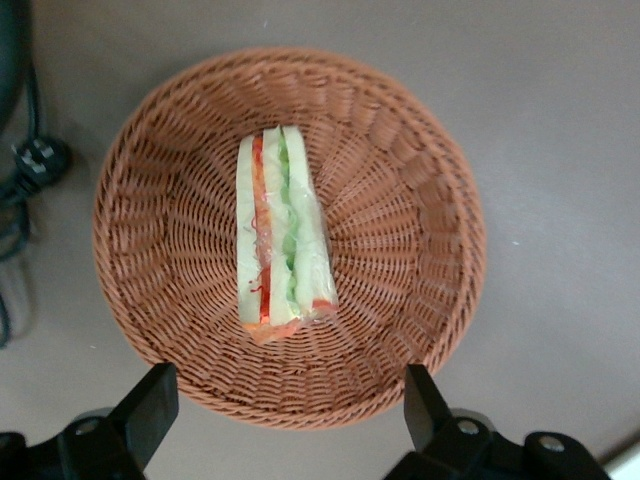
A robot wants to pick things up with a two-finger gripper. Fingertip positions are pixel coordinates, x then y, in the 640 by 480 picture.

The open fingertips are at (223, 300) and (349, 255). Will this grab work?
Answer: Yes

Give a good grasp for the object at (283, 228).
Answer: [[218, 277], [357, 273]]

